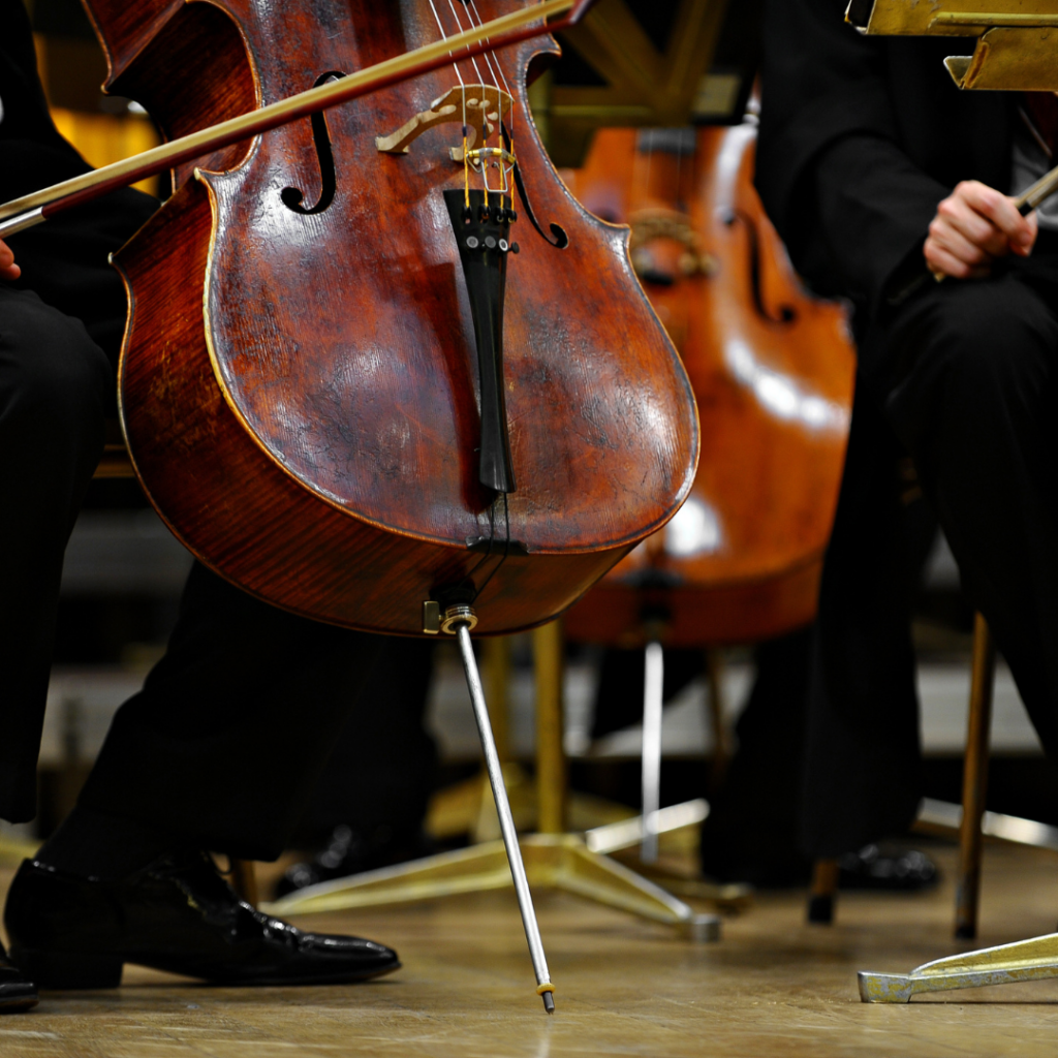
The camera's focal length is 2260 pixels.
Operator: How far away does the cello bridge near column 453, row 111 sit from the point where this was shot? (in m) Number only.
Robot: 1.60
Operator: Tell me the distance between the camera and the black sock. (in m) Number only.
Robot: 1.68
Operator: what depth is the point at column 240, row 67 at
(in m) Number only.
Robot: 1.62
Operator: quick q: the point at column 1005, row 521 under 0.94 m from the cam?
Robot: no
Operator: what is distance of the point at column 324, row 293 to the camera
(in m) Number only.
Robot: 1.55
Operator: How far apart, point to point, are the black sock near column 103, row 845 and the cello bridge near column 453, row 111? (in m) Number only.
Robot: 0.60
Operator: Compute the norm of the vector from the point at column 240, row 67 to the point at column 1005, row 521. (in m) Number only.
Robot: 0.66
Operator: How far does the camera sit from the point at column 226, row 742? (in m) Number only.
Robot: 1.69
